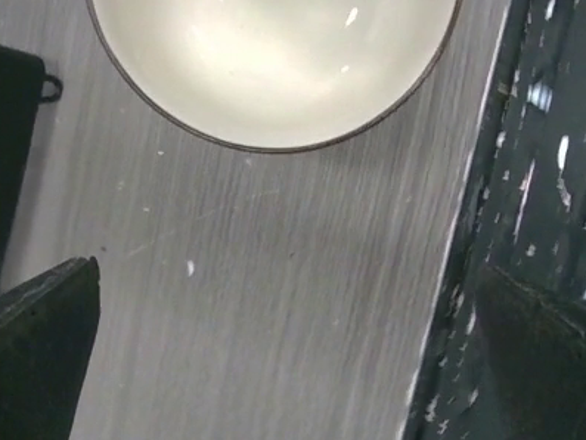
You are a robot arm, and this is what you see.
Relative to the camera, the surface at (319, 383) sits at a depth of thirty-five centimetres.
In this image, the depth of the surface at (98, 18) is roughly nineteen centimetres.
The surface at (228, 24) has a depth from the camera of twenty-two centimetres.
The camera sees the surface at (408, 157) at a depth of thirty-three centimetres.
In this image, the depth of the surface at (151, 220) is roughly thirty-eight centimetres.
